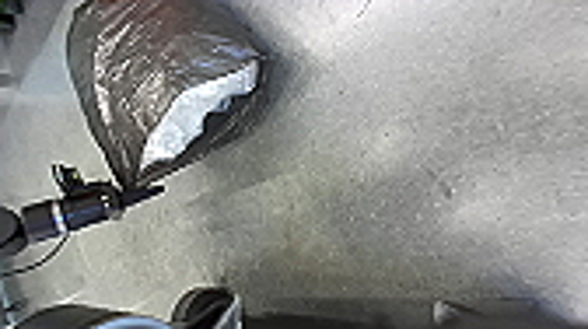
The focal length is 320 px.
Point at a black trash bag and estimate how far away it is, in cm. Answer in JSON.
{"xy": [166, 61], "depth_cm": 43.0}
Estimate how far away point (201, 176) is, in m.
0.703
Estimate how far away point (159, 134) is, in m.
0.441
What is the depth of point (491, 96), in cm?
36.3
